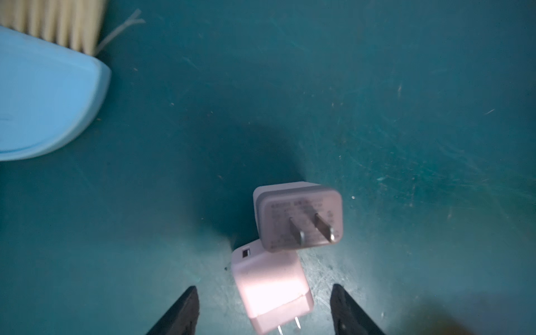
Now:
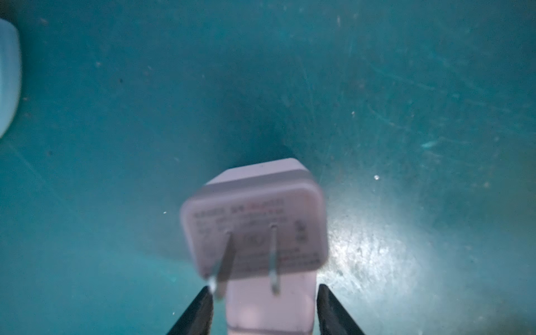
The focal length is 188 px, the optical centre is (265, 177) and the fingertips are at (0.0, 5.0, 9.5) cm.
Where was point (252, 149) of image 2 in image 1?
[277, 174]
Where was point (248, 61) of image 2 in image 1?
[279, 118]
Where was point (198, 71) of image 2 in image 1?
[246, 120]
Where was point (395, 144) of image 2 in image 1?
[363, 177]
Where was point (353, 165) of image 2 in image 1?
[340, 189]
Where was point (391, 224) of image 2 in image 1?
[362, 229]
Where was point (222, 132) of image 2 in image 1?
[257, 161]
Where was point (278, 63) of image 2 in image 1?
[297, 122]
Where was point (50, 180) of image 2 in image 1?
[98, 183]
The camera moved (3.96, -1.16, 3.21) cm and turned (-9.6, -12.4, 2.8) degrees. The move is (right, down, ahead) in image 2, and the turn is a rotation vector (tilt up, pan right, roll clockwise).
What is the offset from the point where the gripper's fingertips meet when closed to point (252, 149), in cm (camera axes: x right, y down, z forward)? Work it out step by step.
Same point in image 1: (277, 174)
Lens distortion: small
With the camera's turn undone = (277, 174) rotated by (9.6, 12.4, -2.8) degrees = (319, 140)
Shift in x = 319 - 252 = 67 px
Pixels from centre = 319 - 265 = 54 px
Depth = (focal length * move right - pixels from centre * move ahead) / shift = (188 * 3.96 - 54 * 3.21) / 67 = (744.48 - 173.34) / 67 = 571.14 / 67 = 8.5 cm
Right of the camera = (x - centre x) * depth / focal length = (252 - 265) * 8.5 / 188 = -0.6 cm
Down from the camera = (y - centre y) * depth / focal length = (149 - 177) * 8.5 / 188 = -1.3 cm
From the fingertips = (right, down, depth) - fingertips = (-0.6, -1.3, 8.5) - (0.0, 5.0, 9.5) = (-0.6, -6.3, -1.0) cm
Would closing now pinch that exact spot? no
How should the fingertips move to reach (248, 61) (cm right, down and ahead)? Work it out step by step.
Same point in image 1: (279, 118)
Lens distortion: small
With the camera's turn undone = (279, 118) rotated by (9.6, 12.4, -2.8) degrees = (320, 76)
Shift in x = 320 - 248 = 72 px
Pixels from centre = 320 - 265 = 55 px
Depth = (focal length * move right - pixels from centre * move ahead) / shift = (188 * 3.96 - 55 * 3.21) / 72 = (744.48 - 176.55) / 72 = 567.93 / 72 = 7.9 cm
Right of the camera: about -0.7 cm
Down from the camera: about -4.6 cm
From the fingertips = (right, down, depth) - fingertips = (-0.7, -4.6, 7.9) - (0.0, 5.0, 9.5) = (-0.7, -9.6, -1.6) cm
Would closing now pinch that exact spot? no
